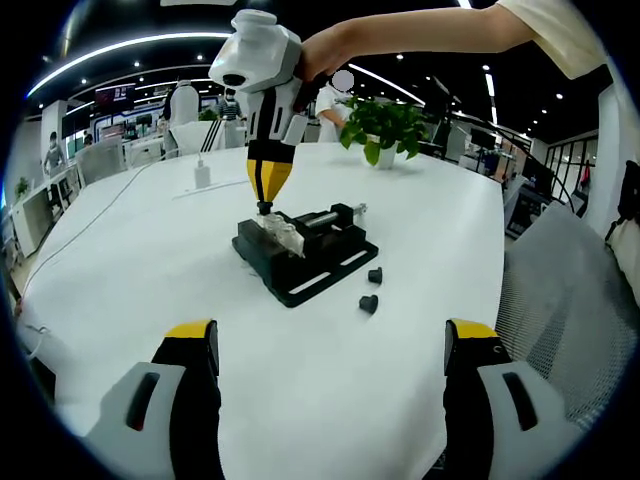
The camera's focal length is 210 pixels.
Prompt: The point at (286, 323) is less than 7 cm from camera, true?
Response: no

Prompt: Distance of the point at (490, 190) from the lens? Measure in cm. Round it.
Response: I'd say 89 cm.

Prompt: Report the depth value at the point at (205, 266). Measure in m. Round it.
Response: The camera is 0.22 m from the point at (205, 266).

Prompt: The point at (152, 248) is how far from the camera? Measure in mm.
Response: It's roughly 229 mm from the lens.

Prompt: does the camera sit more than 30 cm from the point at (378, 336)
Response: no

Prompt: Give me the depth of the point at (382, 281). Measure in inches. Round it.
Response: It's roughly 9 in from the lens.

